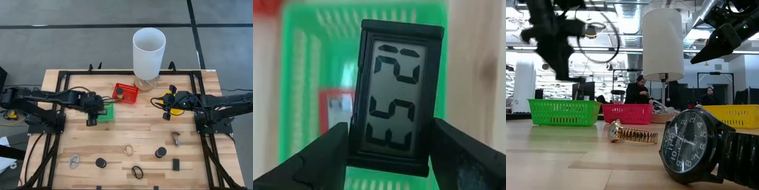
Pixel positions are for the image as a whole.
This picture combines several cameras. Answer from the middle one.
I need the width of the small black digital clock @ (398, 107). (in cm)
3.4
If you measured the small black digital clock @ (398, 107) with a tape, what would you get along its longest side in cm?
6.4
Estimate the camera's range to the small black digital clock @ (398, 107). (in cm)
10.7
